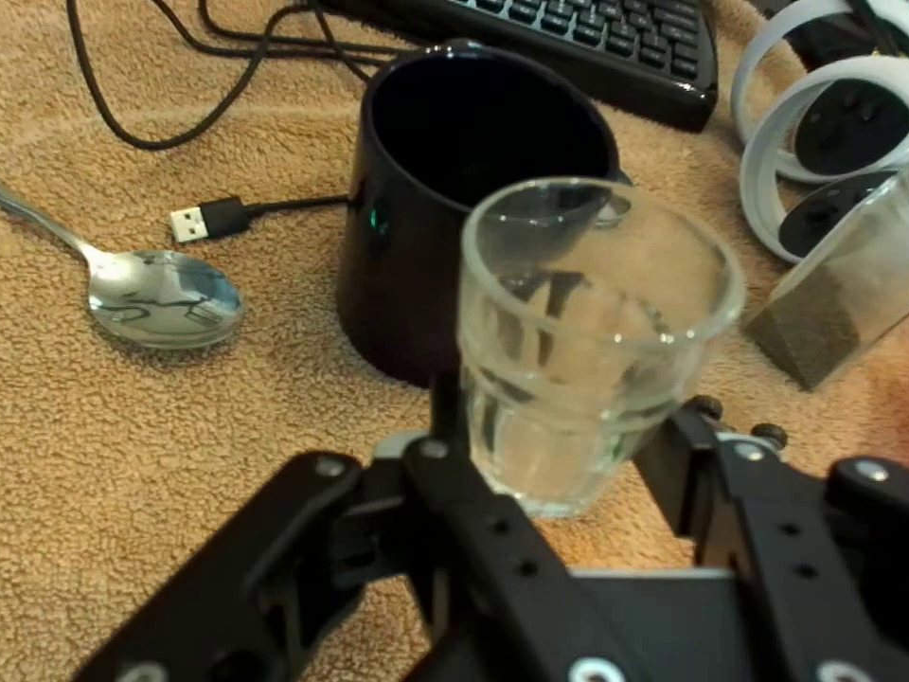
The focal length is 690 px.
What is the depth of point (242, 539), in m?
0.099
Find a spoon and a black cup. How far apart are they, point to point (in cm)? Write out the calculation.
Spoon: pixel (163, 296), depth ≈ 24.5 cm
Black cup: pixel (478, 124), depth ≈ 25.5 cm
Offset in the image plane ≈ 12.9 cm
Depth offset = 25.5 - 24.5 = 1.0 cm
Total distance = sqrt(offset in the image plane^2 + depth offset^2) = sqrt(12.9^2 + 1.0^2) = 12.9 cm
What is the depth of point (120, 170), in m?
0.293
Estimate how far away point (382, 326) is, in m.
0.248
